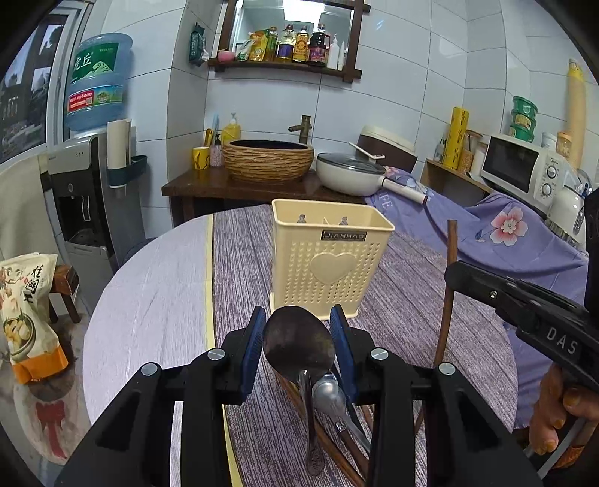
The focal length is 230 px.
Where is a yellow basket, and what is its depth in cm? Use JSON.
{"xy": [325, 259], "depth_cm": 26.1}
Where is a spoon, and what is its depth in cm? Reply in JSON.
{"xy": [298, 345], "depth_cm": 10.2}
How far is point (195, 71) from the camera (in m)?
0.730
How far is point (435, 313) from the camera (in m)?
0.354
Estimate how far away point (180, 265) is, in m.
0.382
